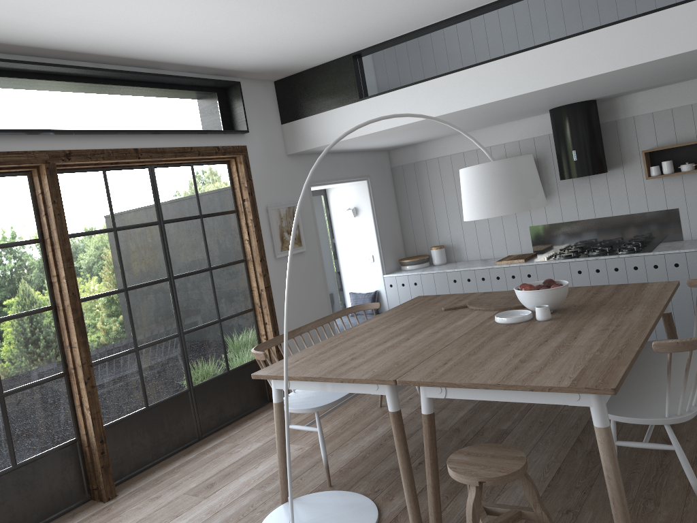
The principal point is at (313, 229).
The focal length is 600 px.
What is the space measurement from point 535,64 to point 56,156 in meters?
3.27

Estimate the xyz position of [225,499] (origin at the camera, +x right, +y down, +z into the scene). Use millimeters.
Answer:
(-516, 1596, 3554)

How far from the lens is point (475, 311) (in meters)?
3.98

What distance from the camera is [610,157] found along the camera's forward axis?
571 cm

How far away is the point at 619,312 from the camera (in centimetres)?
330

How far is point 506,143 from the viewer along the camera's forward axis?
6298mm

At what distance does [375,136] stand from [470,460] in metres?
3.38

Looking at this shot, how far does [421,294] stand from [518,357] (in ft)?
12.0

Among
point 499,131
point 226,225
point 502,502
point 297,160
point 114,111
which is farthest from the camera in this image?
point 499,131

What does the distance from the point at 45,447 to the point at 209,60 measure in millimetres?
2876

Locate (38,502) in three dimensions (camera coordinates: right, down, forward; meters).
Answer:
(-1.65, 1.65, 3.62)

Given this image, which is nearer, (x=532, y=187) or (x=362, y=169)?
(x=532, y=187)

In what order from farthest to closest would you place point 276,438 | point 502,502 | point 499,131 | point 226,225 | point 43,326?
point 499,131, point 226,225, point 43,326, point 276,438, point 502,502

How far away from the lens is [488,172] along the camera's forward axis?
3163 mm

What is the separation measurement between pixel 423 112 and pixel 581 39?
1228 millimetres

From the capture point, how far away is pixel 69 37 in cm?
354

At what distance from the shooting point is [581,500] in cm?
288

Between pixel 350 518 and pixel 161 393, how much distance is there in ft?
6.20

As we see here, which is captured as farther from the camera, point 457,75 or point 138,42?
point 457,75

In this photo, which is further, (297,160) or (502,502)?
(297,160)

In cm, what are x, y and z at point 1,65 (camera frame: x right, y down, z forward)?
(-188, -98, 360)

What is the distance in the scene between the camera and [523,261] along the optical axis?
5.84 metres

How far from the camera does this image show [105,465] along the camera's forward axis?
12.5ft
